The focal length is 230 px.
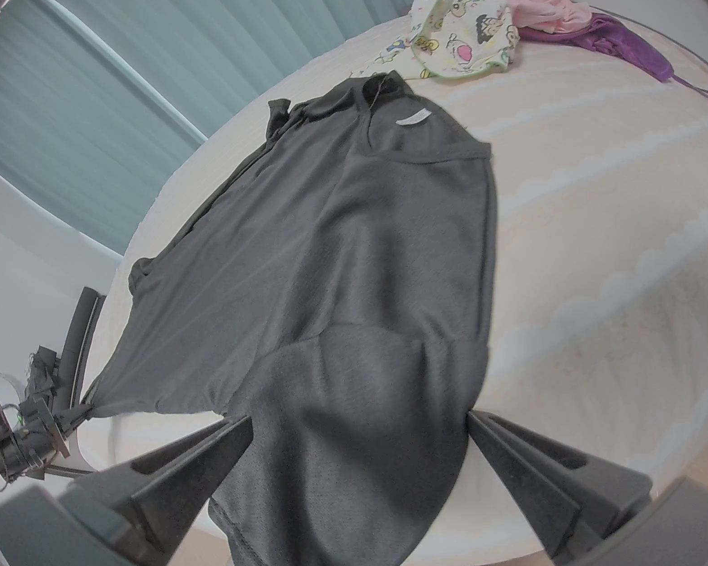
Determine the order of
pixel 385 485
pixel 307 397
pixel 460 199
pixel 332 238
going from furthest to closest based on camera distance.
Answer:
1. pixel 332 238
2. pixel 460 199
3. pixel 307 397
4. pixel 385 485

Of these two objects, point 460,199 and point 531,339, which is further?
point 460,199

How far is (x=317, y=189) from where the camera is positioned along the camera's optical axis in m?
0.208

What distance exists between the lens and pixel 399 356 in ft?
0.330

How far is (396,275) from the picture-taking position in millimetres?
125

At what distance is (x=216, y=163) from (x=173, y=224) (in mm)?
192

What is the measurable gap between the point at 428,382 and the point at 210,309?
203mm

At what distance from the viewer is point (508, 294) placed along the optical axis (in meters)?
0.100

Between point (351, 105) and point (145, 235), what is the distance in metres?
0.875

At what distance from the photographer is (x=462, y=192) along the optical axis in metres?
0.133

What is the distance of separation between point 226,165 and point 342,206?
442 mm

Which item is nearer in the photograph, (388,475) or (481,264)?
(388,475)

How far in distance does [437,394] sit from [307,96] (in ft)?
1.930

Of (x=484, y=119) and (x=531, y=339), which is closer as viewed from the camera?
(x=531, y=339)

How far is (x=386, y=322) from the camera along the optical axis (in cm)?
11.2

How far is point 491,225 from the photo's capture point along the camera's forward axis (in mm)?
117

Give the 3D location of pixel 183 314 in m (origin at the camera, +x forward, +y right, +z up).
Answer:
(0.230, -0.196, -0.034)

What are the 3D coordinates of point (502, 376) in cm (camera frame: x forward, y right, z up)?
(8.5, 6.4, -3.9)

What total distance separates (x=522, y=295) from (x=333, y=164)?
198 millimetres

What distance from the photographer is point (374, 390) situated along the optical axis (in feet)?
0.313

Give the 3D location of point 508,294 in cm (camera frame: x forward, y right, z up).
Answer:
(10.0, 7.4, -0.5)

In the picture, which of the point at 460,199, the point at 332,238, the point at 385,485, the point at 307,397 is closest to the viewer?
the point at 385,485

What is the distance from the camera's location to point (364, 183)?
0.570 ft
